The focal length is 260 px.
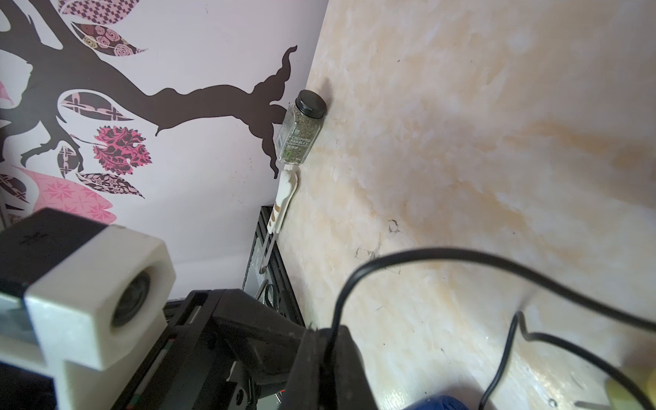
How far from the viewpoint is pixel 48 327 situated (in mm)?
72

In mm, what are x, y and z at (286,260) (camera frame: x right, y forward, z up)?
(-75, 470, -93)

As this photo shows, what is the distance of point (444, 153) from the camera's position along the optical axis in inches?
7.99

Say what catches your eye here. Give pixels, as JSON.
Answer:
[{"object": "black cable", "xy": [426, 252]}]

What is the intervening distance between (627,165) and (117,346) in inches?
8.60

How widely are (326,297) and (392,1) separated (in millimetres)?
330

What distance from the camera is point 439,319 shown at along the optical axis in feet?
0.664

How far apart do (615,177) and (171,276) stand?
20.4 centimetres

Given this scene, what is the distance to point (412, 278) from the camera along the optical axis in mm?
225

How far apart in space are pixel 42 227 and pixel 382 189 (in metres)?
0.234

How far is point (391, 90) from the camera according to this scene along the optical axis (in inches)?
10.09

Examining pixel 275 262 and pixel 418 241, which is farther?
pixel 275 262

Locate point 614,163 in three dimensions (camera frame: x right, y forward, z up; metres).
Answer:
(0.139, 0.124, 0.019)

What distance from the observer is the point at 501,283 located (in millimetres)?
166

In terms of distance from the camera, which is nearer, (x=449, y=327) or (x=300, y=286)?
(x=449, y=327)

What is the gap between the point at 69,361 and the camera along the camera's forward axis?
0.081 metres

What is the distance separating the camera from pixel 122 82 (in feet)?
1.261

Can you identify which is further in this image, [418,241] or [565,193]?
[418,241]
